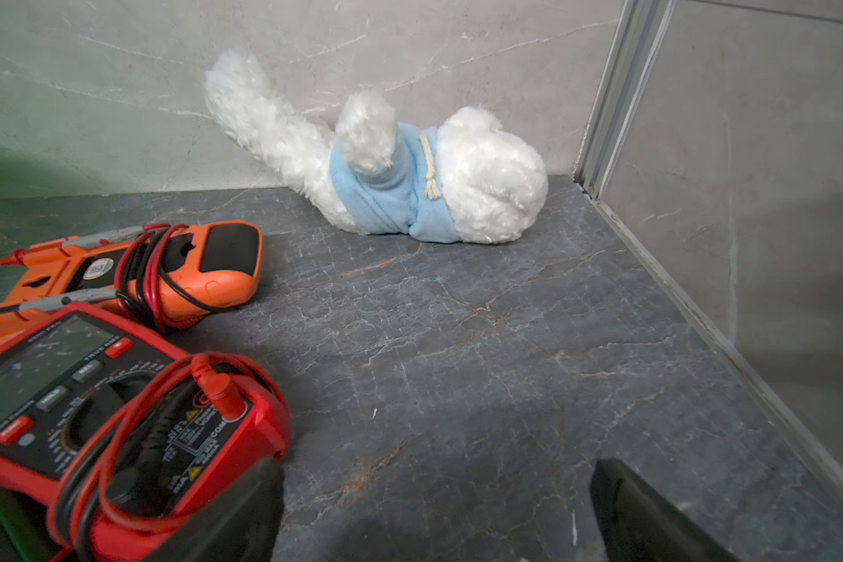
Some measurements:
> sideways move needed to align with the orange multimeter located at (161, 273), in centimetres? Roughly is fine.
20 centimetres left
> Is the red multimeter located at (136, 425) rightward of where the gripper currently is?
No
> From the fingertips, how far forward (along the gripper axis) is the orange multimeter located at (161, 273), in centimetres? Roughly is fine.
14 centimetres
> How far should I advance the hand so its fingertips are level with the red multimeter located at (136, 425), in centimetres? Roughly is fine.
3 centimetres
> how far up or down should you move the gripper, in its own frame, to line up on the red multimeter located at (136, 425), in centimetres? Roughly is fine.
2 centimetres down
